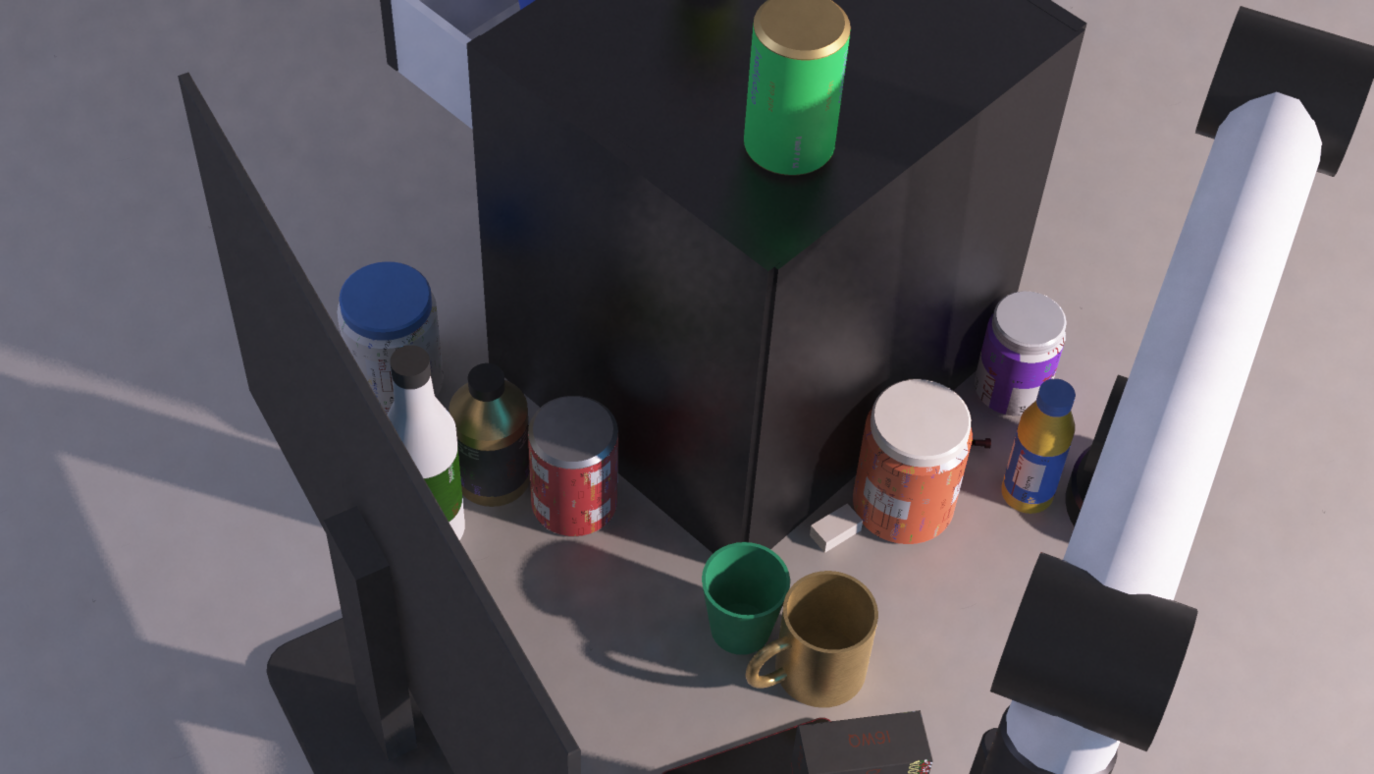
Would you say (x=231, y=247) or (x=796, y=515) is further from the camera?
(x=796, y=515)

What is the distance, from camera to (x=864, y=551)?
1.74 meters

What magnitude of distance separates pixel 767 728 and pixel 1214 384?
0.57m

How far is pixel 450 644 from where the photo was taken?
1.30 m

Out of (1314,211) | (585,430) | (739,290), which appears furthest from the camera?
(1314,211)

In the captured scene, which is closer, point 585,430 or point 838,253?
point 838,253

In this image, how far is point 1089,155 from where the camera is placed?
2.03m

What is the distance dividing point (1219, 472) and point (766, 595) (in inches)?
17.14

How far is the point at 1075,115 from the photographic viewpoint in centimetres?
206.2

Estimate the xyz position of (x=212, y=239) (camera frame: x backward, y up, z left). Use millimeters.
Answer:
(-1923, 140, 449)

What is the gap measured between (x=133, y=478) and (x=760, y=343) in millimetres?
614

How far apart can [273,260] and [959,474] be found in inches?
24.53

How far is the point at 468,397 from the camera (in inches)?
65.78

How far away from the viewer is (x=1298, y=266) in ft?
6.40

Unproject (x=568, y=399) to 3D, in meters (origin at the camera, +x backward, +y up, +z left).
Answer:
(-1.687, -0.010, 0.098)

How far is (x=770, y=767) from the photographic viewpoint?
5.262 feet

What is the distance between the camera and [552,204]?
1.58m

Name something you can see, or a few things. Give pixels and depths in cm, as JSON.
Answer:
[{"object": "bottle", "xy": [491, 437], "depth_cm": 167.3}]
